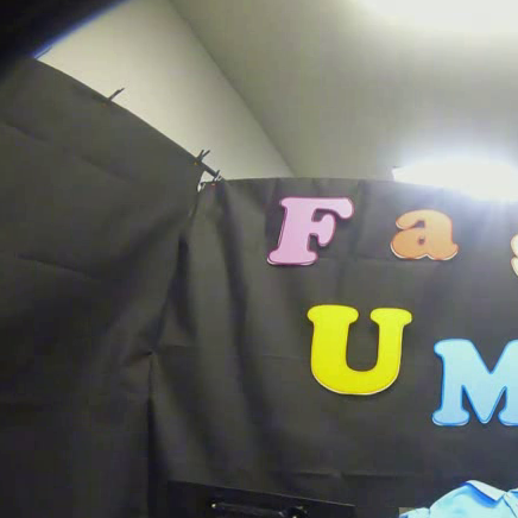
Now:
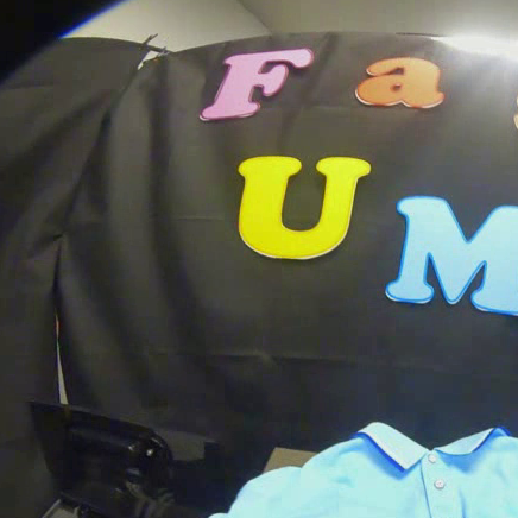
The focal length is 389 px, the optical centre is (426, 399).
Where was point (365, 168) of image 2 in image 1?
[407, 317]
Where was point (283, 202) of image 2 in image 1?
[346, 346]
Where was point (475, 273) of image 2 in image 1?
[499, 397]
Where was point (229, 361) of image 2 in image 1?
[306, 477]
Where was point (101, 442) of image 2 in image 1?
[246, 515]
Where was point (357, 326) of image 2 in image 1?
[411, 447]
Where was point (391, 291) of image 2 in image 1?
[436, 418]
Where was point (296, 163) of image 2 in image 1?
[353, 312]
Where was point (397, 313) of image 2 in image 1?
[442, 435]
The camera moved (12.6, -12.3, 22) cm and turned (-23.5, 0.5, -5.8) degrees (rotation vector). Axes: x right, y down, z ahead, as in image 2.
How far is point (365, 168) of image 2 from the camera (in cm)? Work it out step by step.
Same point in image 1: (407, 317)
Lens distortion: too large to triangulate
Estimated depth ≈ 76.9 cm
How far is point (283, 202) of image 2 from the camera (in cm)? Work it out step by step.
Same point in image 1: (346, 346)
Lens distortion: too large to triangulate
Estimated depth ≈ 77.5 cm
